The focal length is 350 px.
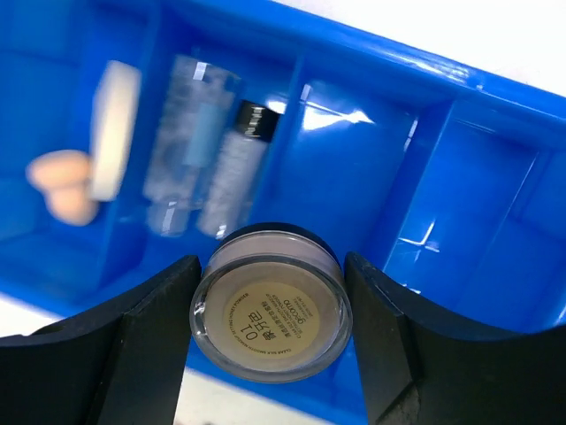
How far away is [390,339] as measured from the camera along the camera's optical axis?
8.6cm

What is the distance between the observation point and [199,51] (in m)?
0.24

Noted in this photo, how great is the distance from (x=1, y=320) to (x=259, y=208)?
0.27 meters

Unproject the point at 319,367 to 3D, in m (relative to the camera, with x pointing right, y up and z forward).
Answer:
(0.013, -0.055, 0.127)

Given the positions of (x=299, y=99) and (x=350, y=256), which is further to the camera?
(x=299, y=99)

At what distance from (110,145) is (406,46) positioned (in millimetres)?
159

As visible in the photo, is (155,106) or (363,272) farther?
(155,106)

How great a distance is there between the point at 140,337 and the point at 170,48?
0.18m

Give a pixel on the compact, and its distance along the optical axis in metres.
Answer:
(271, 302), 0.120 metres

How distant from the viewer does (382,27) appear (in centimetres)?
22.6

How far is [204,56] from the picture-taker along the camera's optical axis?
0.24 m

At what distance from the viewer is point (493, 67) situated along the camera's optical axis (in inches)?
8.82

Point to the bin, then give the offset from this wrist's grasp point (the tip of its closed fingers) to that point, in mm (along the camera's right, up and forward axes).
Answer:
(398, 72), offset (57, 84, 10)

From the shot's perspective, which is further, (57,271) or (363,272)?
(57,271)

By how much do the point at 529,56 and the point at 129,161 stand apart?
25.8 centimetres

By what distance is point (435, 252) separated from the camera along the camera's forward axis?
0.25 m

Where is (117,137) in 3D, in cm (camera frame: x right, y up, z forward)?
(-9.2, 4.3, 19.1)

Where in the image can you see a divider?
[291,110]

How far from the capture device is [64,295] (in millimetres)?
212

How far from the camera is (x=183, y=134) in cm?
21.5
